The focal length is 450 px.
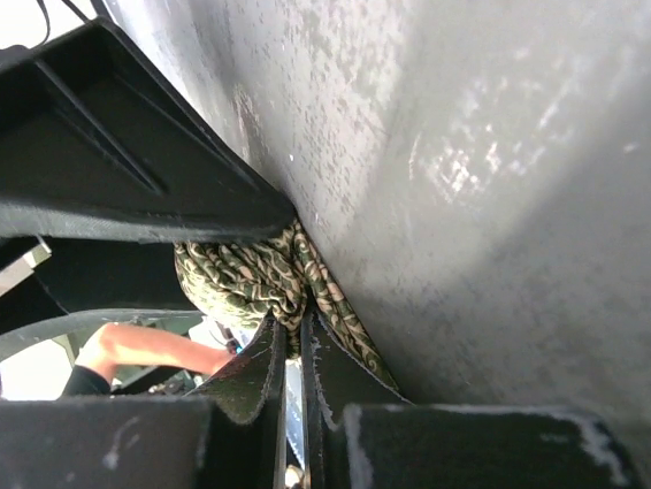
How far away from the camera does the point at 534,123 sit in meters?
0.042

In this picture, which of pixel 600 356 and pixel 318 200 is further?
pixel 318 200

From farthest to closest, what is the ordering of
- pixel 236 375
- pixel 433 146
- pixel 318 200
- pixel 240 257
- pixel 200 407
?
1. pixel 240 257
2. pixel 318 200
3. pixel 236 375
4. pixel 433 146
5. pixel 200 407

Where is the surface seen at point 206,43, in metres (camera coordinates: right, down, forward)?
(-0.037, -0.063, 0.139)

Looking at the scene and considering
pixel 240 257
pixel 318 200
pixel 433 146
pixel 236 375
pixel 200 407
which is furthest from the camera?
pixel 240 257

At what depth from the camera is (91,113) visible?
0.394 ft

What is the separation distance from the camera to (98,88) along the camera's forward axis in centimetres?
13.2

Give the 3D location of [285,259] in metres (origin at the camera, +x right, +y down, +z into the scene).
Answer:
(-0.012, 0.004, 0.130)

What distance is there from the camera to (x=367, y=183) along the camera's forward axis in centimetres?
8.0

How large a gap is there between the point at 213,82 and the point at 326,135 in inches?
3.38

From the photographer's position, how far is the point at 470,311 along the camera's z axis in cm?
6.7

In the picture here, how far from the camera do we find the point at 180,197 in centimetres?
11.9

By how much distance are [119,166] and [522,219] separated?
0.107 metres

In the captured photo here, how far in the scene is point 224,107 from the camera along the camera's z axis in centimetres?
15.5

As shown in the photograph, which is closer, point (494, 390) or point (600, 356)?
point (600, 356)

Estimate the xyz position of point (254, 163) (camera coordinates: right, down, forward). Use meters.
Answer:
(-0.024, -0.027, 0.152)

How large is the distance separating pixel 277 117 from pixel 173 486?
0.091 m

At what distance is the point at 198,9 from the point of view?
5.15 inches

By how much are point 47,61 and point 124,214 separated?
50 mm

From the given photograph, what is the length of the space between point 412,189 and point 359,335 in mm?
61

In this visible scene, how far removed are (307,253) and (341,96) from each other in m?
0.061

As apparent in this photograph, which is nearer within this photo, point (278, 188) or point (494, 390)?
point (494, 390)

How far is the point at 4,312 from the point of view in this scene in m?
0.158
